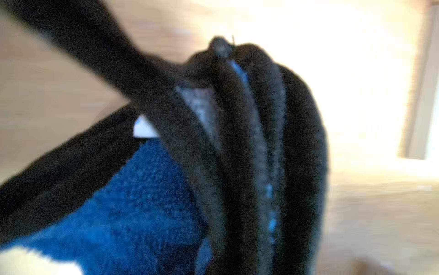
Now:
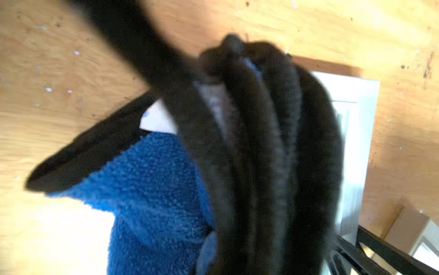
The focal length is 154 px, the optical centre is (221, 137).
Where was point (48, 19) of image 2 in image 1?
out of view
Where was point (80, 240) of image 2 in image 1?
out of view
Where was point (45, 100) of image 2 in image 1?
out of view
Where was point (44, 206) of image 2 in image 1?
out of view
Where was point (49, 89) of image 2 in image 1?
out of view
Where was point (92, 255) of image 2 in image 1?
out of view
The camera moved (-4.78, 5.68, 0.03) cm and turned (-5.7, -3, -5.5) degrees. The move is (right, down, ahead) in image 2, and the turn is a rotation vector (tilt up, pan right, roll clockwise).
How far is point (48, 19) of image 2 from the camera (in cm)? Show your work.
In image 1: out of view, so can't triangulate
Estimated depth ~ 8.5 cm
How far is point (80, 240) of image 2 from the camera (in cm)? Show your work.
In image 1: out of view, so can't triangulate
Estimated depth ~ 10.3 cm
